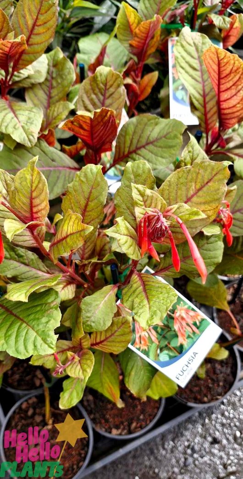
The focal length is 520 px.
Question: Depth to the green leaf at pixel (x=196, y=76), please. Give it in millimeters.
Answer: Estimated at 546 mm.

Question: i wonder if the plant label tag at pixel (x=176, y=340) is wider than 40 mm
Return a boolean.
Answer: true

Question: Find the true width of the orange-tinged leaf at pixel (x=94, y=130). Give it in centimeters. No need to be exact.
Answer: Somewhere near 5 cm.

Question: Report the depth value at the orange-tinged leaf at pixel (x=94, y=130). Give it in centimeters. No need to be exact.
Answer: Looks like 49 cm.

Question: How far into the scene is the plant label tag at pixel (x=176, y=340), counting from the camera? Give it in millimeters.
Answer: It's 523 mm away.

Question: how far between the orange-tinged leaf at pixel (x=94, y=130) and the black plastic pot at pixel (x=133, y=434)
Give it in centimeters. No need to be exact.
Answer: roughly 34 cm

